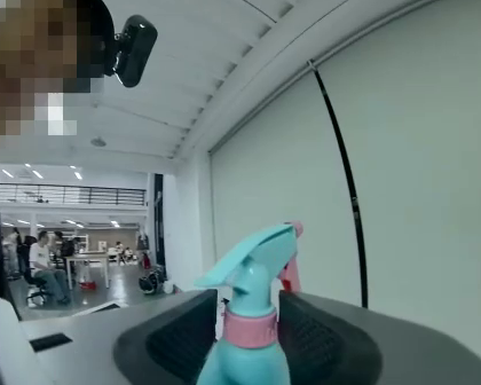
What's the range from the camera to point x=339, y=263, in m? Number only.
0.95
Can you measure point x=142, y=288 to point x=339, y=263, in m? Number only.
3.84
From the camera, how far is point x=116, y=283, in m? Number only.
4.01
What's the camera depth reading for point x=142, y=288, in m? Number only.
3.11
